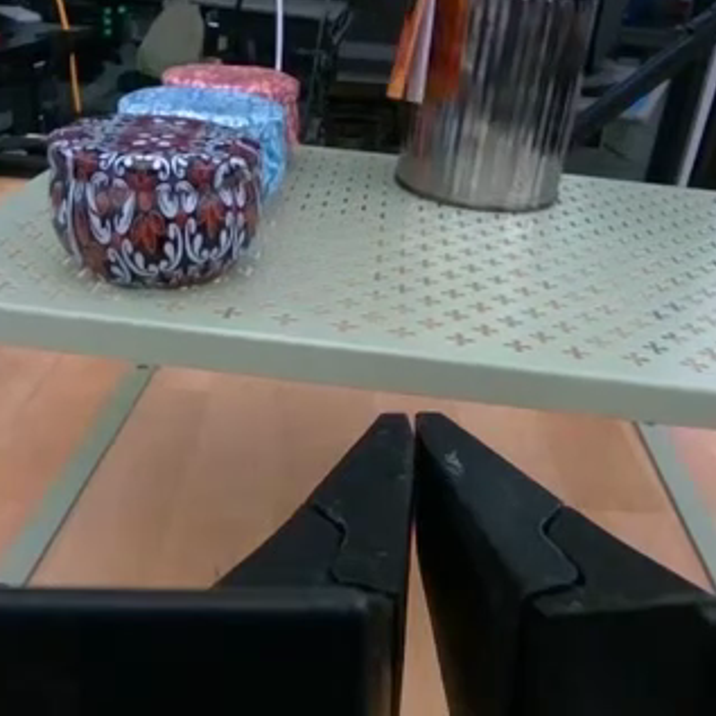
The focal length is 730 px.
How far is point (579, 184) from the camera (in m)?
0.35
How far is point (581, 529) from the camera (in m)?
0.07
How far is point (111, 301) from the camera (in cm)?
19.5
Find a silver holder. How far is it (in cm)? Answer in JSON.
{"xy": [491, 89], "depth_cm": 28.5}
